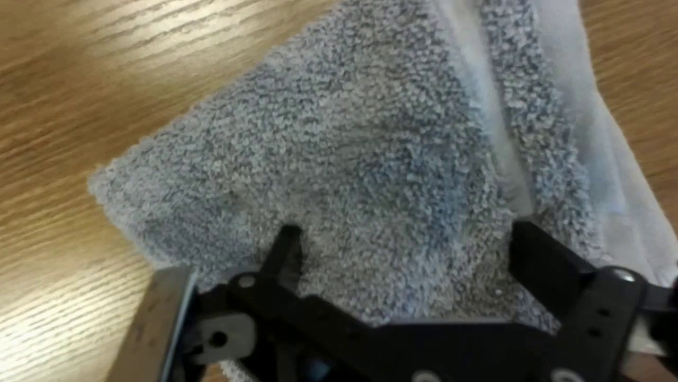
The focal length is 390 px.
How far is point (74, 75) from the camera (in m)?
0.15
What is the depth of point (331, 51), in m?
0.14
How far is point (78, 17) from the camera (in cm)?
14.3
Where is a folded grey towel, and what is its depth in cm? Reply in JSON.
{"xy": [345, 132], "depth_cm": 14.4}
